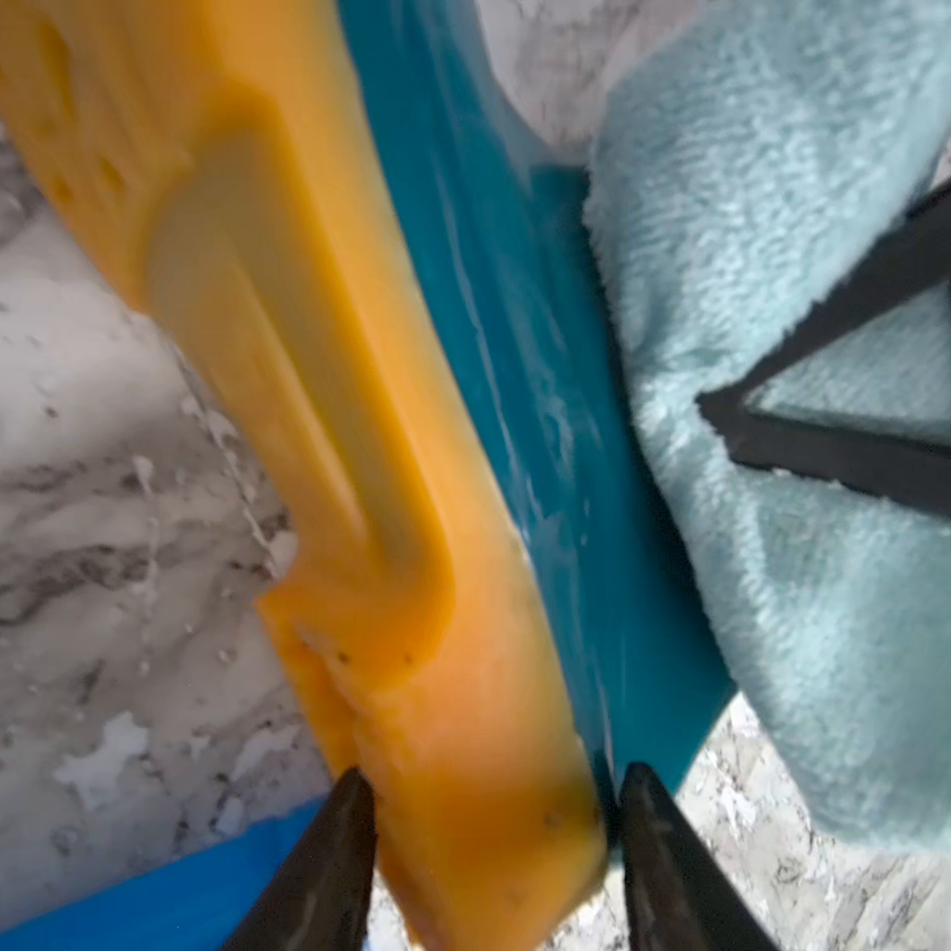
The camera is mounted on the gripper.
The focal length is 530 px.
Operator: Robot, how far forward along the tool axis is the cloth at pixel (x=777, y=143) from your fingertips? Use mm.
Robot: To be level with the cloth at pixel (x=777, y=143), the gripper must still advance 37 mm.
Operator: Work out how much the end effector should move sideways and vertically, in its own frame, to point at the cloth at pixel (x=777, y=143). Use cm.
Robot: In the gripper's own frame, pointing the fingers straight at the cloth at pixel (x=777, y=143) calls for a shift of 4.7 cm to the right and 9.5 cm up.
